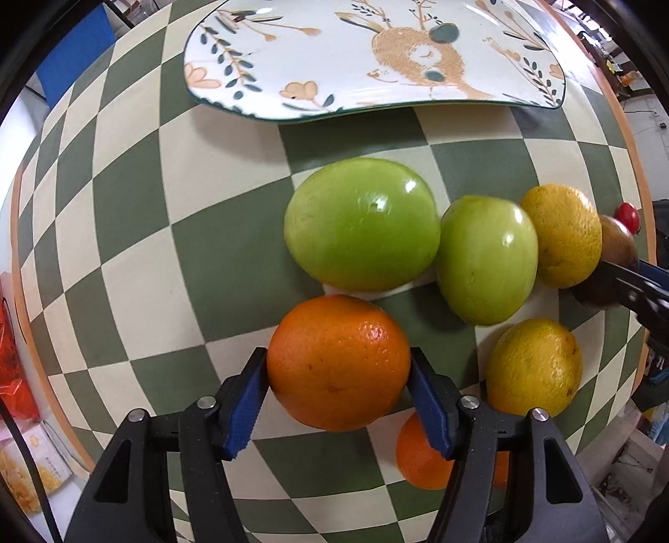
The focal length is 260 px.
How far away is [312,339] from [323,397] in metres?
0.024

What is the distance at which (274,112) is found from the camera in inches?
4.85

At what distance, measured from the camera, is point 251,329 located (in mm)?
160

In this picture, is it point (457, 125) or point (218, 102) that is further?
point (457, 125)

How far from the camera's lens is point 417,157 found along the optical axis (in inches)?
5.78

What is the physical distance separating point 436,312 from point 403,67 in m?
0.177

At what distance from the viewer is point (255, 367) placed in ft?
0.330

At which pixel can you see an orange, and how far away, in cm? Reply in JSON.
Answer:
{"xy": [335, 347], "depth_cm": 9.5}

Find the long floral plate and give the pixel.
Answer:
[293,54]

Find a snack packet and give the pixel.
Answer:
[50, 456]

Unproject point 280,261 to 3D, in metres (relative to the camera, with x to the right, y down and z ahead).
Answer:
(-0.035, -0.014, 0.155)

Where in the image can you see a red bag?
(13, 355)

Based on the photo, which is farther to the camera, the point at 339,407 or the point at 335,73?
the point at 335,73

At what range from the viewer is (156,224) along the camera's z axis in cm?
15.2

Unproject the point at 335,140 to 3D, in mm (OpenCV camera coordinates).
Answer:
(-1, -92, 146)

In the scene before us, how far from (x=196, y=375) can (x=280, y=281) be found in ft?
0.333

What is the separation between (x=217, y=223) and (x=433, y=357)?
17.1cm

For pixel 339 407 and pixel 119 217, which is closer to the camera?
pixel 339 407

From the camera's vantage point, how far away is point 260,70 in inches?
5.14

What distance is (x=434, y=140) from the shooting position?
0.145 metres

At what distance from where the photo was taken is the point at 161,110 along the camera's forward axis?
139 millimetres
